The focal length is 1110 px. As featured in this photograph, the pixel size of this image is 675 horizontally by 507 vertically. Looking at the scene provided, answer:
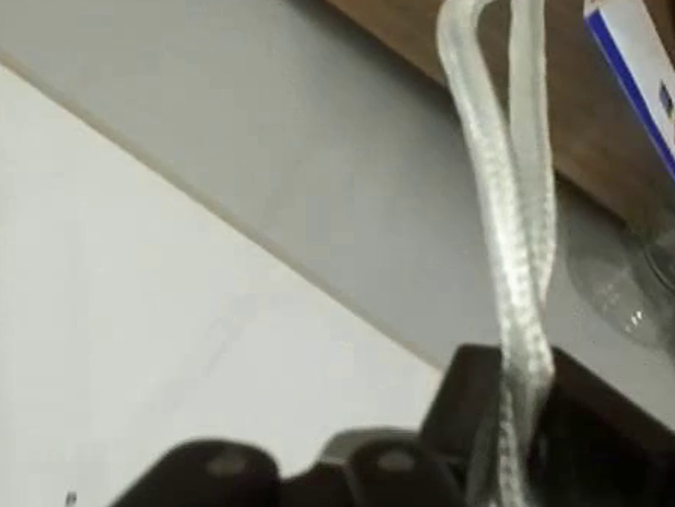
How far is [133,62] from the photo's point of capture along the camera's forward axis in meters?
0.64

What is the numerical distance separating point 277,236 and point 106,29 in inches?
6.33

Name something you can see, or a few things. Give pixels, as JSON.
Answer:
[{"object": "rope", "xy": [500, 165]}]

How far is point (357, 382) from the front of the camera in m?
0.58

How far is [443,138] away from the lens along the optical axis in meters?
0.80

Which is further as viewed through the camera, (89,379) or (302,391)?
(302,391)

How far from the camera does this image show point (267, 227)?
0.62 meters

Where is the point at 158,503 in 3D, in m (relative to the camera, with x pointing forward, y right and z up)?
(0.112, -0.018, -0.025)

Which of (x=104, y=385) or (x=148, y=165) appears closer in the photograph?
(x=104, y=385)

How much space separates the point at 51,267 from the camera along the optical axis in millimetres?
500

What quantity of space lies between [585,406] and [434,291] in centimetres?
52.7

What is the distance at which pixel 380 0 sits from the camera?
770mm

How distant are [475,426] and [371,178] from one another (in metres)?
0.57

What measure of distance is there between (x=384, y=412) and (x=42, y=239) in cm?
19.6

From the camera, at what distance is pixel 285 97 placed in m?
0.71

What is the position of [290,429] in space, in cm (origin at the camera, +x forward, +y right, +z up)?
(52.7, -2.3, -8.4)

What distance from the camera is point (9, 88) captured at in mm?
562

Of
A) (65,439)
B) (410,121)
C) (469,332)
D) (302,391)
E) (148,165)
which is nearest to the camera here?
(65,439)
